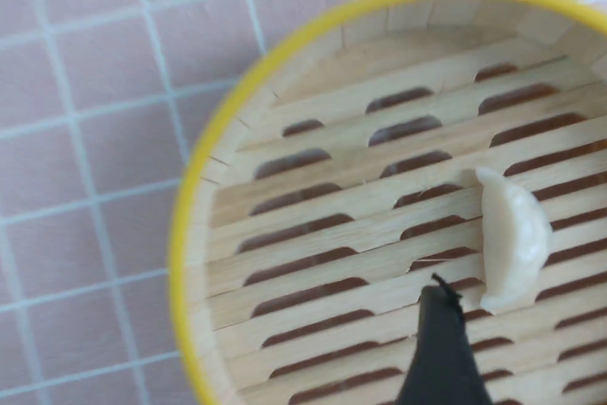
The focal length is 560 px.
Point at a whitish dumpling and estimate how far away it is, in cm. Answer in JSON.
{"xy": [517, 229], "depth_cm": 21.2}
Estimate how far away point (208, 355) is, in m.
0.217
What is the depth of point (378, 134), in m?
0.241
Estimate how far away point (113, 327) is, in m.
0.265
